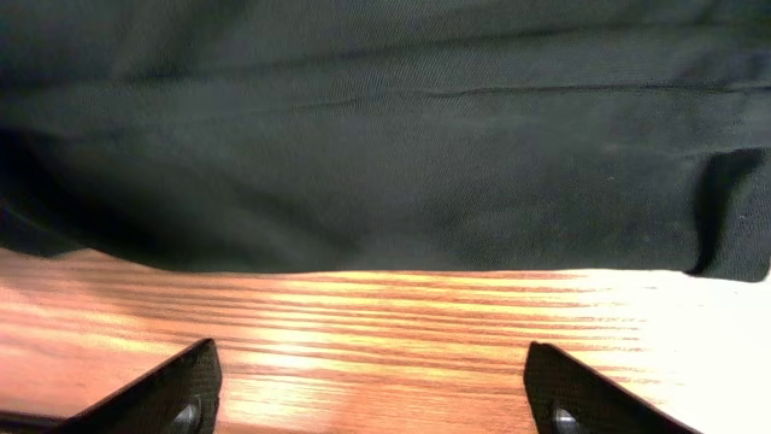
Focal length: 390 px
Would you say the dark cloth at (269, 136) is less than 2 inches from the gripper's fingertips?
[A] No [B] Yes
A

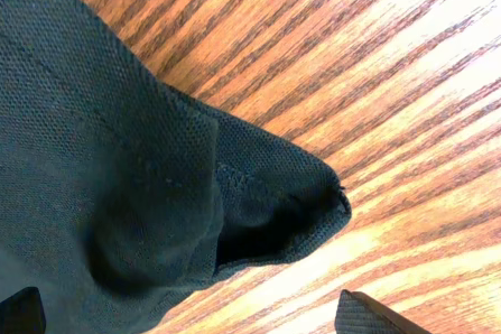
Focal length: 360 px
Would you say the dark cloth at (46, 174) is less than 1.5 inches from the gripper's fingertips?
[A] No [B] Yes
A

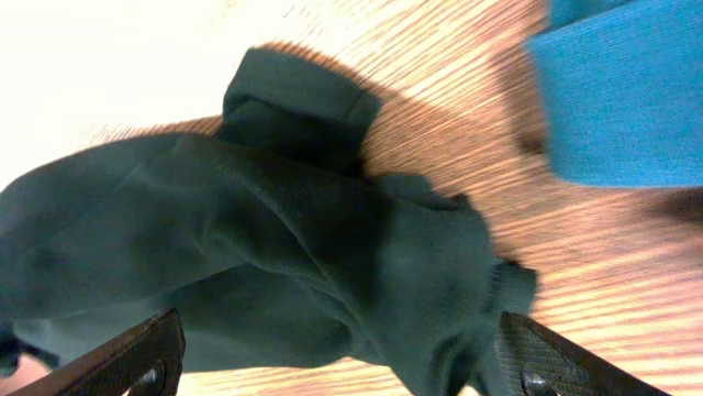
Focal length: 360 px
Would you say the dark garment at (315, 265) is less than 0.99 inches from the gripper's fingertips?
[A] No [B] Yes
A

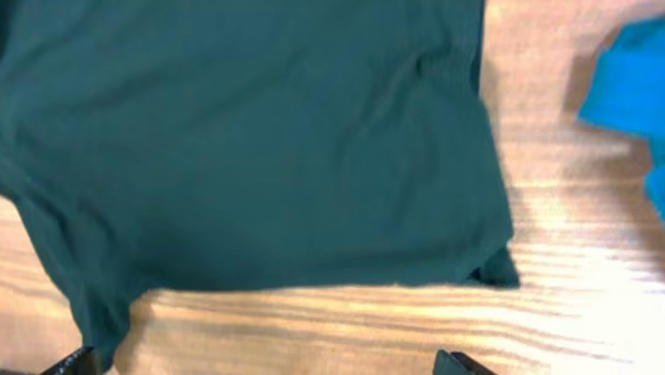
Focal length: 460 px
Would you say the dark cloth at (212, 106) is less than 7.9 inches from the gripper's fingertips?
[A] Yes [B] No
B

